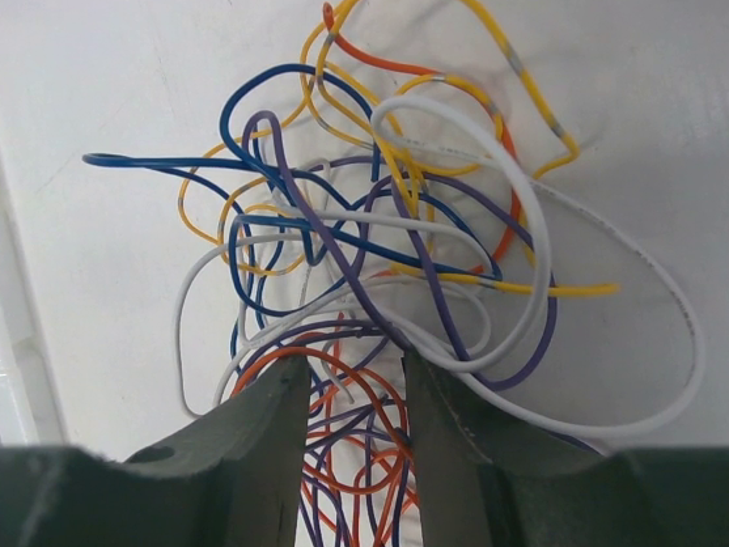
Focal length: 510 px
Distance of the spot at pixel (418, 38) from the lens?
12.6 cm.

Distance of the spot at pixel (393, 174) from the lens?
14.2 cm.

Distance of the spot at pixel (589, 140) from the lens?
10.6 cm.

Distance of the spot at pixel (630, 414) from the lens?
11.4 cm.

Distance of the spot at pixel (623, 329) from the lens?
11.0 cm.

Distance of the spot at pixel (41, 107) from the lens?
28.4 cm.

